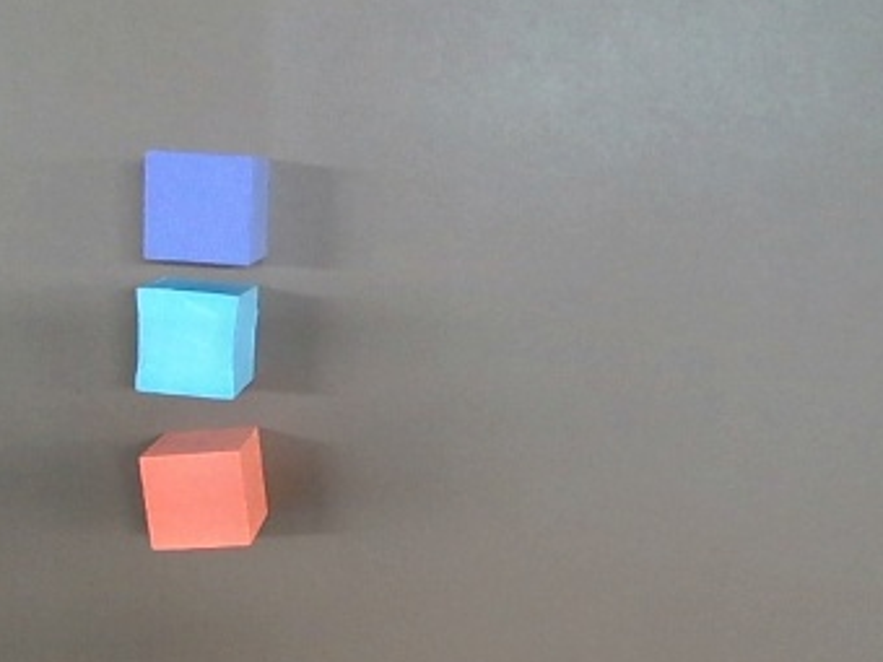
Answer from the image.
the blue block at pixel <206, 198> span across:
2.7in
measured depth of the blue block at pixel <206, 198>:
22.1in
